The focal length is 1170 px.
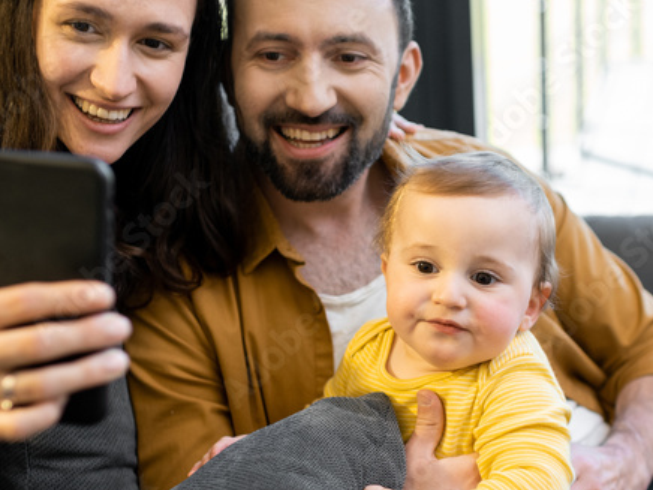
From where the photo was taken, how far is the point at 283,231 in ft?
5.62

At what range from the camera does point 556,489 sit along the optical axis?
1217 millimetres

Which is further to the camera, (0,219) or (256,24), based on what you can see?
(256,24)

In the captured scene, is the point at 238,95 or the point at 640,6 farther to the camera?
the point at 640,6

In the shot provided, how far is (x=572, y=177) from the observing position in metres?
3.44

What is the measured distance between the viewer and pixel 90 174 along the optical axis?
0.84 meters

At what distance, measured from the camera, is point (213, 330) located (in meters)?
1.59

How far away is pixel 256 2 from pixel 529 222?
0.53 m

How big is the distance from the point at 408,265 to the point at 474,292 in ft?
0.28

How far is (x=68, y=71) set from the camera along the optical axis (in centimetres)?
148

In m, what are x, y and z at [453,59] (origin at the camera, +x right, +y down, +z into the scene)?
(0.33, -0.48, 3.07)

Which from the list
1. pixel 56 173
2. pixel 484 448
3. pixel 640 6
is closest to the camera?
pixel 56 173

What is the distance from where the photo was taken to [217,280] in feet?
5.32

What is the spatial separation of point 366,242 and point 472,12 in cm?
144

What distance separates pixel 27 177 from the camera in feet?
2.78

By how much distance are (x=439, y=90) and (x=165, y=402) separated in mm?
1766

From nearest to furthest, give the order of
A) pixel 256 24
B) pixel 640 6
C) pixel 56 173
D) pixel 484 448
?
1. pixel 56 173
2. pixel 484 448
3. pixel 256 24
4. pixel 640 6

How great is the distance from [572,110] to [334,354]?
1928 millimetres

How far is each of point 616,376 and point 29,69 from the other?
37.3 inches

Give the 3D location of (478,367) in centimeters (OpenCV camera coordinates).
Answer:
(18, 14, 134)

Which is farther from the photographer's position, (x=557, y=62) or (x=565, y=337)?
(x=557, y=62)

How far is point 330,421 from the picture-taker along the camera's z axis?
1216mm

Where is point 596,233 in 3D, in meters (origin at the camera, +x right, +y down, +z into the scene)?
(0.48, -0.02, 2.03)
